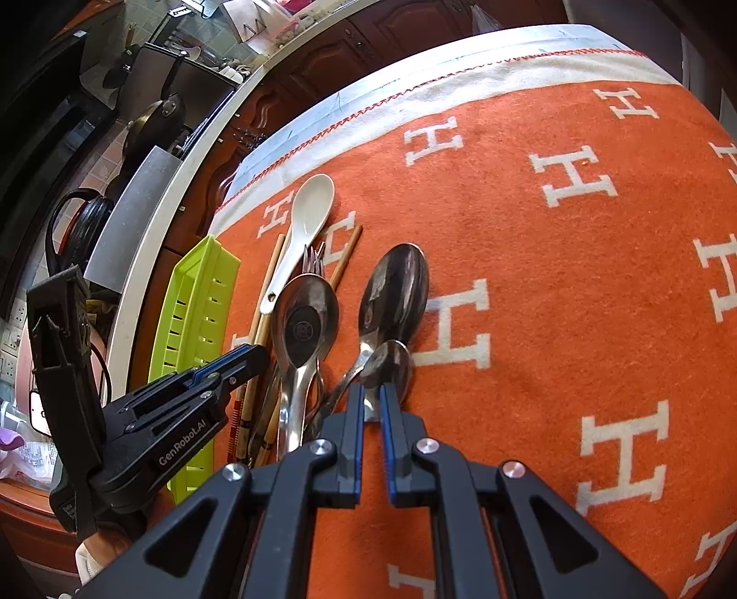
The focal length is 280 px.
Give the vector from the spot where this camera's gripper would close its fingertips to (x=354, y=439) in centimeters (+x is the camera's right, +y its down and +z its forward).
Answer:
(-0.6, 0.2, -4.8)

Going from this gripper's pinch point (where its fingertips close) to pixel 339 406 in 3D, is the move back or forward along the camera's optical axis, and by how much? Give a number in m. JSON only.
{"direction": "forward", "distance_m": 0.024}

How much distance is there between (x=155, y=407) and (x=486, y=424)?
195 millimetres

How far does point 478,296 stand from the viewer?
0.130 m

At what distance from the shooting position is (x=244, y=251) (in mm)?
284

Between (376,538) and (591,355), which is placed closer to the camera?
(591,355)

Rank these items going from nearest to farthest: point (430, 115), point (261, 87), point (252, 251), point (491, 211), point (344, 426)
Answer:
point (344, 426) → point (491, 211) → point (430, 115) → point (252, 251) → point (261, 87)

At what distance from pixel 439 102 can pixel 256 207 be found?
0.238 metres

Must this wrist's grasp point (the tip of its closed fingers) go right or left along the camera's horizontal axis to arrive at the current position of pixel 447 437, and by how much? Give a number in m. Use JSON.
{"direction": "right", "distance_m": 0.034}

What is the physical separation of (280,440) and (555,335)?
0.506ft

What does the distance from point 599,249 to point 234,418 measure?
0.879 ft

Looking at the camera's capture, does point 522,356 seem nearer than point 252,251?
Yes

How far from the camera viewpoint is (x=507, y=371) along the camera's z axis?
112 millimetres

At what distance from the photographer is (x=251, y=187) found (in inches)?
13.61

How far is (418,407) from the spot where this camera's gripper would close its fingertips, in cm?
2.3

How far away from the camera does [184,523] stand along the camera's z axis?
0.140 ft

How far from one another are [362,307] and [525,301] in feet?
0.277

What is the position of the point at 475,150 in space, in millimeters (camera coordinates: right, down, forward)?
(71, -112, 156)

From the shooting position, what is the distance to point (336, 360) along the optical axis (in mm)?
166

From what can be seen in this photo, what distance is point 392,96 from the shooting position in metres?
0.233

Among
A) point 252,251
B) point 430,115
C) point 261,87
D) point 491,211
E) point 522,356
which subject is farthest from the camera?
point 261,87

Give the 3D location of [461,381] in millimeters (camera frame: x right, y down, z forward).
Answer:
(42, 30, 122)

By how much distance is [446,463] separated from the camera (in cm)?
6.9

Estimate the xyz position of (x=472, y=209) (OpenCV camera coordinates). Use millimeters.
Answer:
(59, -62, 145)

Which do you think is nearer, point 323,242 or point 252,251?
point 323,242

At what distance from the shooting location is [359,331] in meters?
0.153

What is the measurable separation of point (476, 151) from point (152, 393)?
270 millimetres
